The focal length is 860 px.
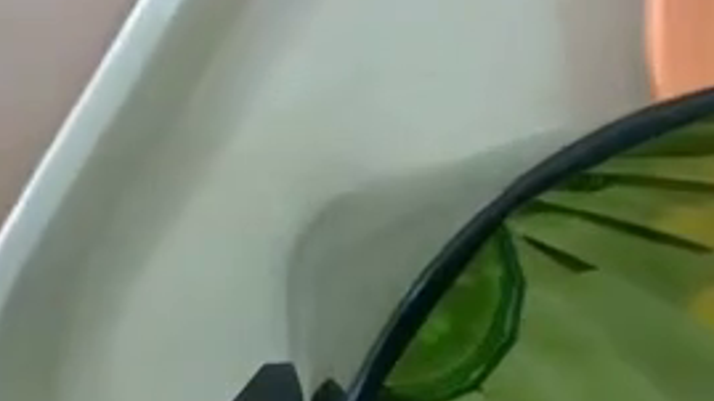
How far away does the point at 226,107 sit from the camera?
0.815 ft

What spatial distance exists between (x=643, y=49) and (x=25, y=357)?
0.680 feet

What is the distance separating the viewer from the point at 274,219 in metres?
0.257

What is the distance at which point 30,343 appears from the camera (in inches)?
9.58

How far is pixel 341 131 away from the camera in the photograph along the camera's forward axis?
0.258 metres

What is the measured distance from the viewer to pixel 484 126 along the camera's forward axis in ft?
0.882

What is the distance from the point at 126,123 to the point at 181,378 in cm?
7.9

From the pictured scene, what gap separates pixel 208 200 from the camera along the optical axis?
25.1 centimetres

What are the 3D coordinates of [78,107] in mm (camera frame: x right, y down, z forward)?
(-78, -26, 234)

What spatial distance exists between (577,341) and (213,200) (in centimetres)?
13.0

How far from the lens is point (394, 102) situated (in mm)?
261

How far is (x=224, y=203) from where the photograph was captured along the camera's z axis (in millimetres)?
253

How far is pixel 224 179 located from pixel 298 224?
0.026 m

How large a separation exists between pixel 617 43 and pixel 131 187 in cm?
15.1

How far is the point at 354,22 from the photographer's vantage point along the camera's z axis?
0.253 meters

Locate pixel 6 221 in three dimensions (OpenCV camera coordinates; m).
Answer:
(-0.101, 0.006, 0.236)

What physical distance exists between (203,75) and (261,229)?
0.048m

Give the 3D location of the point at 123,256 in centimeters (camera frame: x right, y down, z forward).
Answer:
(-6.9, 1.6, 24.7)
